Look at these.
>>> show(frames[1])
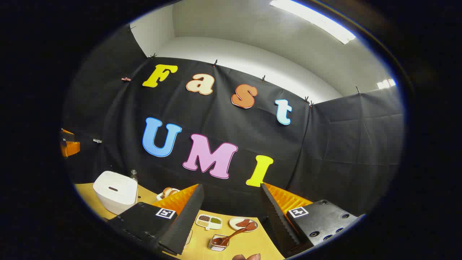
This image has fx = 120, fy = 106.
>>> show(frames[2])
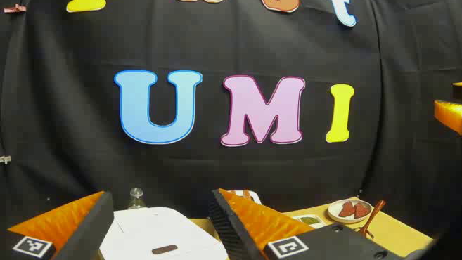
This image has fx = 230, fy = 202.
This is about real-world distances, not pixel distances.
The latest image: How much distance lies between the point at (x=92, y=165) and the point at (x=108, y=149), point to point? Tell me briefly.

Roughly 108 millimetres.

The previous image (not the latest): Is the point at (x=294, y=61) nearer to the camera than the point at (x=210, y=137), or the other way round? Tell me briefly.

It's the point at (x=210, y=137).

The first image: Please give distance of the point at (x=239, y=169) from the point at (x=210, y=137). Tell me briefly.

The distance is about 334 millimetres.

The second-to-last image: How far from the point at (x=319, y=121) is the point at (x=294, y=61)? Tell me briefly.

That's roughly 1507 millimetres.

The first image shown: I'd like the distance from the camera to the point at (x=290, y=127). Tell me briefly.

I'd say 978 millimetres.

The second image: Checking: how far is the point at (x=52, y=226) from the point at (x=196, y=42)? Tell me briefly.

Just about 851 millimetres.

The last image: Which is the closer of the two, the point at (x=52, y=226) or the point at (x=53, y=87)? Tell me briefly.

I'd say the point at (x=52, y=226).

